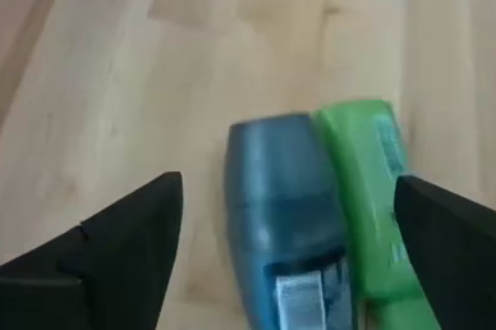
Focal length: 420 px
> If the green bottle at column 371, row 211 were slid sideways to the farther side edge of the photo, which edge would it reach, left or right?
left
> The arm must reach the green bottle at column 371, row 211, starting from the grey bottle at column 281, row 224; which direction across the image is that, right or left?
right
